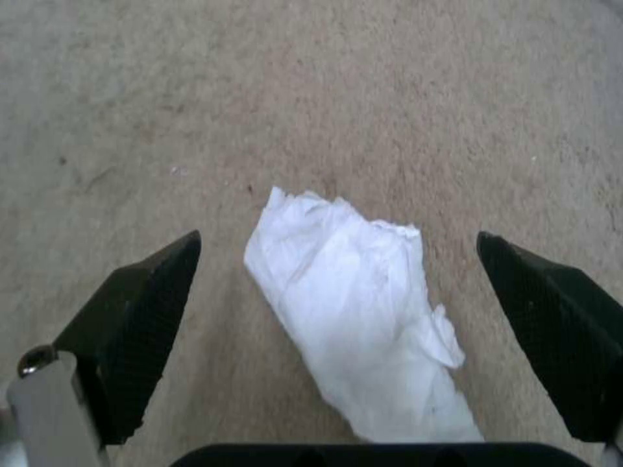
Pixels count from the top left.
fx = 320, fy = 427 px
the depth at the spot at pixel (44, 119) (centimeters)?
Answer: Roughly 16.8 centimeters from the viewpoint.
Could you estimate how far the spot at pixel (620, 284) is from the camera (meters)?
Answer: The camera is 0.193 meters from the spot at pixel (620, 284).
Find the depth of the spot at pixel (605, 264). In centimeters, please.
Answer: The depth is 19.7 centimeters.
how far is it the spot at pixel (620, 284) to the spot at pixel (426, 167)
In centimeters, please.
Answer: It's about 13.0 centimeters.
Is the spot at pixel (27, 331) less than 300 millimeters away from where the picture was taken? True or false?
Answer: True
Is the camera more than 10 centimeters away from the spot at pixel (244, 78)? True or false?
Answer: True
